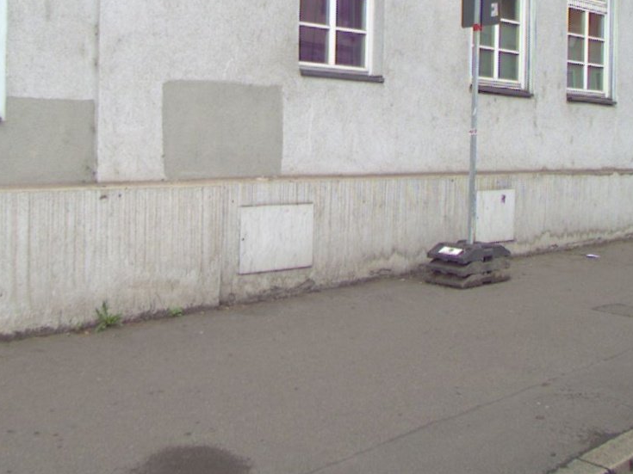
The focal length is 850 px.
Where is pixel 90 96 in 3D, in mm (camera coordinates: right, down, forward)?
(-1631, -967, 5979)

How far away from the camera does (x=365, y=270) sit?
8.03 meters

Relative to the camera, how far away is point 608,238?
1113cm

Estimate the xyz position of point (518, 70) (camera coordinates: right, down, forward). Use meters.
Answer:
(2.30, -1.85, 9.97)

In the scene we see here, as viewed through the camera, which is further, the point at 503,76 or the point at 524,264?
the point at 503,76

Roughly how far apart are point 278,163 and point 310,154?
0.38 metres

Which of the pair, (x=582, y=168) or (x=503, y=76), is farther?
(x=582, y=168)

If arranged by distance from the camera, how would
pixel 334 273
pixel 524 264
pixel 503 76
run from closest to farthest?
pixel 334 273
pixel 524 264
pixel 503 76

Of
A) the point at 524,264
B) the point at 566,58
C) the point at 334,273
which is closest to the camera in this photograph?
the point at 334,273

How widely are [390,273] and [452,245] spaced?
626 millimetres

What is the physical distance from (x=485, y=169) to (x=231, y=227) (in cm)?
348

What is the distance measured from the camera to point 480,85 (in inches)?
365

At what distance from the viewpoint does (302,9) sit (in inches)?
310

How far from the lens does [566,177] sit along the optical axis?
34.4 feet

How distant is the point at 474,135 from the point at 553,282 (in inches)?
75.6

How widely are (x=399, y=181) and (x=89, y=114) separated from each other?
3346 millimetres

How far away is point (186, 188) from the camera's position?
646 cm

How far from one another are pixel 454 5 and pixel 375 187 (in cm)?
197

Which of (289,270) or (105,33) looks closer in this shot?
(105,33)

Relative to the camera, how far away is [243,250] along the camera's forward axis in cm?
697

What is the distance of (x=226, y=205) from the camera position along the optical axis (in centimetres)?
679

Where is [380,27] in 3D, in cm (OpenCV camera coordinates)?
(60, -192, 809)

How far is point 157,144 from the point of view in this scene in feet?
20.8
